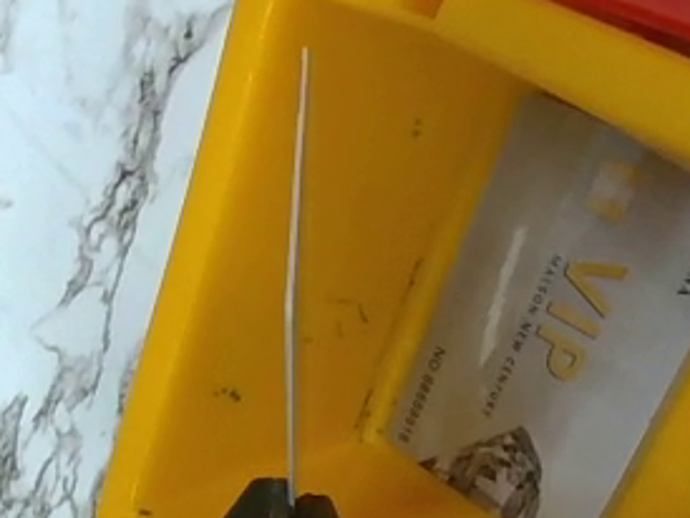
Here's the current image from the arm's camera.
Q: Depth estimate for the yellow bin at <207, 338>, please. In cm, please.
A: About 18.1cm
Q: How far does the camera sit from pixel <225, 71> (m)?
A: About 0.167m
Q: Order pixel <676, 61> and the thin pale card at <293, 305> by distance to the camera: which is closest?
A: Pixel <676, 61>
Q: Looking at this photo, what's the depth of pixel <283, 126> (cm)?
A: About 17.2cm
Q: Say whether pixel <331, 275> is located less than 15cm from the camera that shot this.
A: Nope
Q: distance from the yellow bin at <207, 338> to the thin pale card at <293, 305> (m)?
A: About 0.019m
